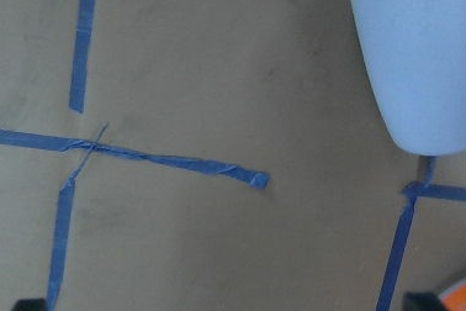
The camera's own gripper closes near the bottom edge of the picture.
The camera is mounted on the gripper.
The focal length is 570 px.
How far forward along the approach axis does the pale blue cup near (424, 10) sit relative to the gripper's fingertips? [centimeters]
Around 15.4 centimeters.
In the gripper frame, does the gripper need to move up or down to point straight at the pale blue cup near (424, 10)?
Up.
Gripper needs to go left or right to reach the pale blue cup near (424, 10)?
Right.
